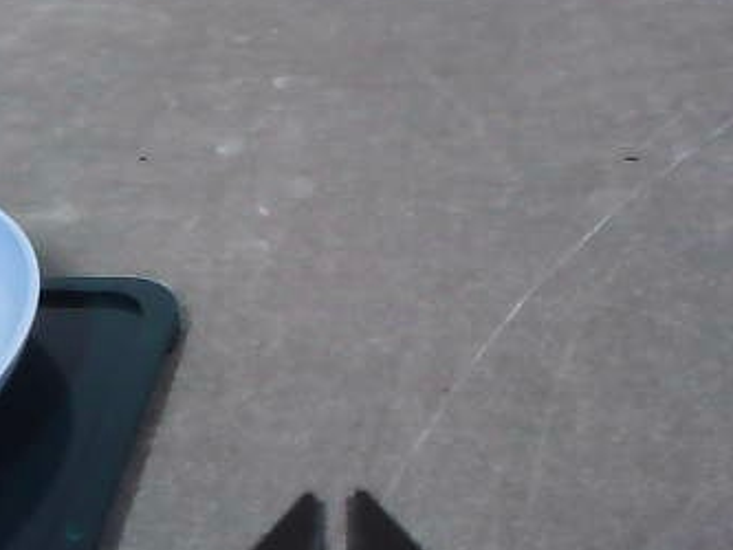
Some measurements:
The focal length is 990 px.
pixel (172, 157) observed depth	0.465 m
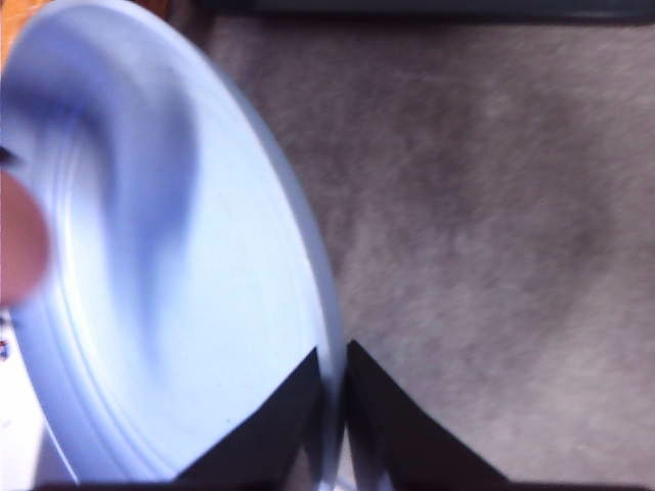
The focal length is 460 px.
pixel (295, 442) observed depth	0.074 m
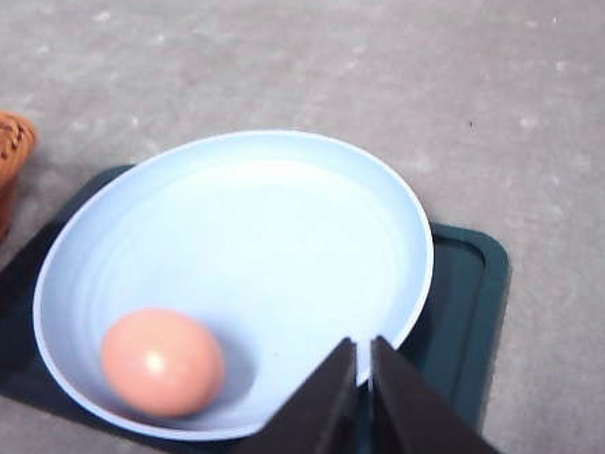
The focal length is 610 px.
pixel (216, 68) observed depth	0.517 m
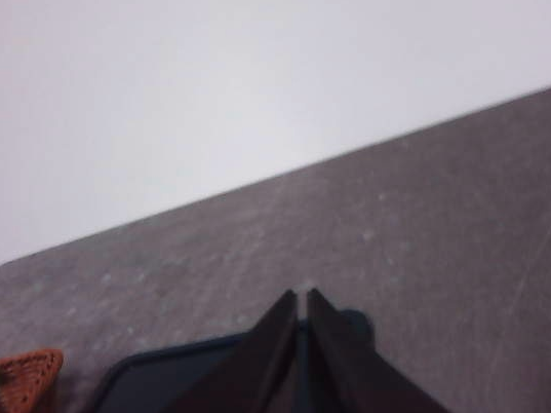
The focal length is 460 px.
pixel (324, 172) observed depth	0.718 m
